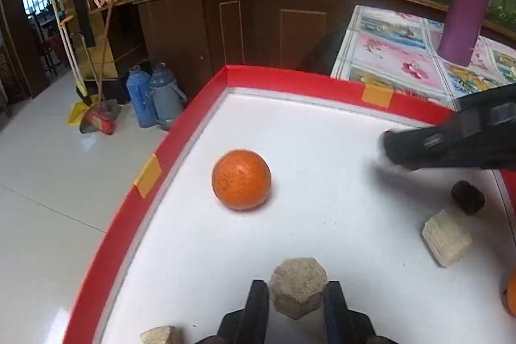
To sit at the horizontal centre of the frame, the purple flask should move left.
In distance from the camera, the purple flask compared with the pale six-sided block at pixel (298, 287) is farther.
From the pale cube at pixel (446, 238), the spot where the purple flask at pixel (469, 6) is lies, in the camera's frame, 188 millimetres to the right, 334 millimetres up and 158 millimetres forward.
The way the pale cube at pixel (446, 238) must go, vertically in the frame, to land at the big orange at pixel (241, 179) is up.
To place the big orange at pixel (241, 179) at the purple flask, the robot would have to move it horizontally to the right in the image.
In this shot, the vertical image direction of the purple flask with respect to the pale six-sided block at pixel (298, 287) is up.
